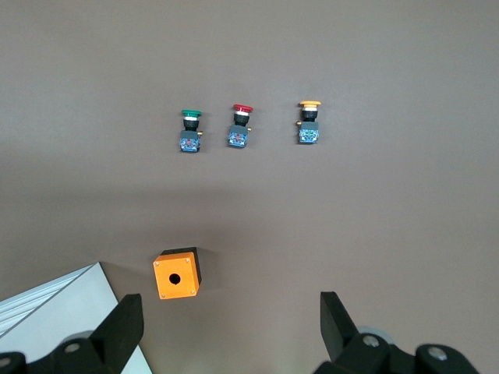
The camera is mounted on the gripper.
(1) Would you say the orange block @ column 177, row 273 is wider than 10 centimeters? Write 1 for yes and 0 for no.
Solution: 0
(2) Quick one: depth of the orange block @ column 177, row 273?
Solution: Roughly 57.4 centimeters from the viewpoint.
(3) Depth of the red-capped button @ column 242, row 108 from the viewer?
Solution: The red-capped button @ column 242, row 108 sits about 56.5 centimeters away.
